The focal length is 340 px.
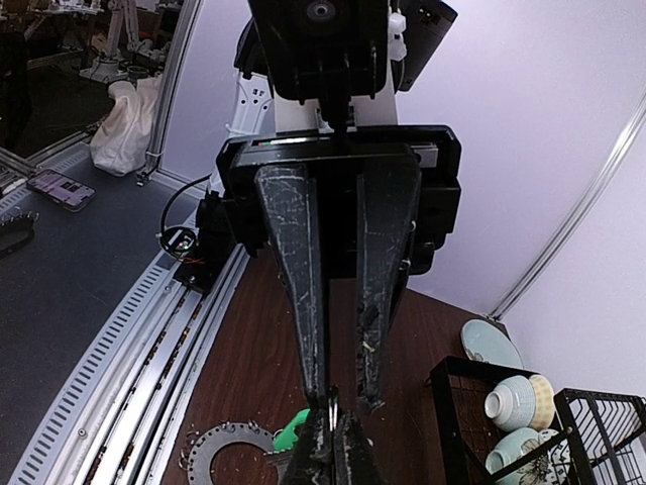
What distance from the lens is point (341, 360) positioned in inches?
21.82

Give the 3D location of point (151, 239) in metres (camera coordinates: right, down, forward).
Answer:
(-0.327, 0.001, 0.583)

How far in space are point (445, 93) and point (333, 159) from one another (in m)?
0.621

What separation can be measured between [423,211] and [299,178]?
59mm

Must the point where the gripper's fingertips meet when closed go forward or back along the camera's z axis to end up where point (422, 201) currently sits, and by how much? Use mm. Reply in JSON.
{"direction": "forward", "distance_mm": 47}

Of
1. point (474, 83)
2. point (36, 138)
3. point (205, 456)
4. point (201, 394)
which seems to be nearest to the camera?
point (205, 456)

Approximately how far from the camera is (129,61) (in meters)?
1.014

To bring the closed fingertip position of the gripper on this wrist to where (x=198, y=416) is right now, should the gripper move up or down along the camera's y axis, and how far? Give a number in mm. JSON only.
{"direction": "down", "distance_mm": 173}

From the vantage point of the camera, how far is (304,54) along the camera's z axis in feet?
0.284

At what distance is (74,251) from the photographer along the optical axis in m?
0.477

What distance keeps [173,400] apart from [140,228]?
0.350 m

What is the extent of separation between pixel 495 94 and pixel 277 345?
2.104ft

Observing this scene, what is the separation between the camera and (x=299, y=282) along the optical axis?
0.321 ft

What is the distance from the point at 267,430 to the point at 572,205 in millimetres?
847

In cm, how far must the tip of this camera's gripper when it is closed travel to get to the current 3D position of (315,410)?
1.1

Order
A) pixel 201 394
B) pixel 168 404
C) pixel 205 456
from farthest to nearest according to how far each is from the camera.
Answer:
pixel 201 394 > pixel 168 404 > pixel 205 456

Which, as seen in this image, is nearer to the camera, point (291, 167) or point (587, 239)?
point (291, 167)

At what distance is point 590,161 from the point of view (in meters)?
0.650

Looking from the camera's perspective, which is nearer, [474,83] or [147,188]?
[474,83]

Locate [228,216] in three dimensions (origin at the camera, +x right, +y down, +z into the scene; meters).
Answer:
(-0.044, -0.010, 0.148)

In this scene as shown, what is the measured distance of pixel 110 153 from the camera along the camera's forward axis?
0.627m

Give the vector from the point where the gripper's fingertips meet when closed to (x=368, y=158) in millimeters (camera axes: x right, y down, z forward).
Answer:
(13, -83, 23)

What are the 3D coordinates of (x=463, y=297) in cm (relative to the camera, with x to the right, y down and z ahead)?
(38.3, 16.3, 90.1)

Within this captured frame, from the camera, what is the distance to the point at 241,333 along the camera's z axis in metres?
0.518

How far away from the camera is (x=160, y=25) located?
3.276 m

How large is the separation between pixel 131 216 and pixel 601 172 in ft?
3.548

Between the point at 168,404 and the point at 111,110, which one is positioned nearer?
the point at 168,404
